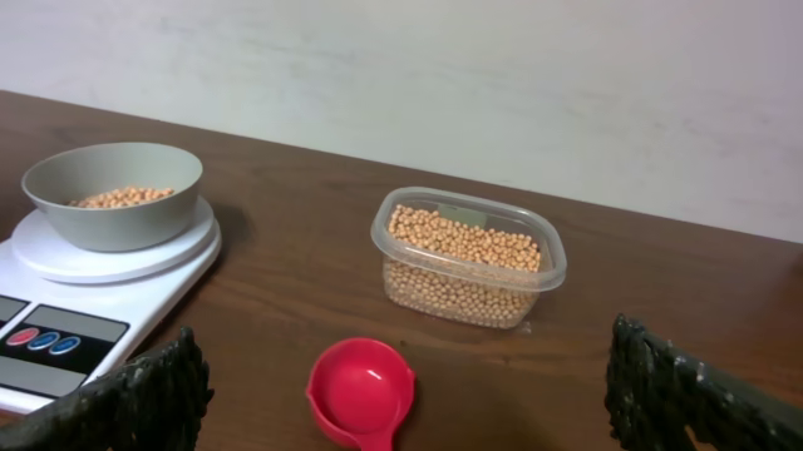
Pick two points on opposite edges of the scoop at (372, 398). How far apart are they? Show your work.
Actual span ≈ 6.3 cm
Edges: (313, 371), (406, 414)
Span in pixels = √((406 − 313)² + (414 − 371)²) = 102 px
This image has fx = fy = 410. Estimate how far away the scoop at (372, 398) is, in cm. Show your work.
Distance from the camera = focal length × actual span / span in pixels = 410 × 6.3 / 102 = 25.3 cm
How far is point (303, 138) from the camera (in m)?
0.618
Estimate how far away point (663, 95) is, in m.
0.538
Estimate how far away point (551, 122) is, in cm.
56.9
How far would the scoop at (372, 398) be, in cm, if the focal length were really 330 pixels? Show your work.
Distance from the camera = focal length × actual span / span in pixels = 330 × 6.3 / 102 = 20.4 cm
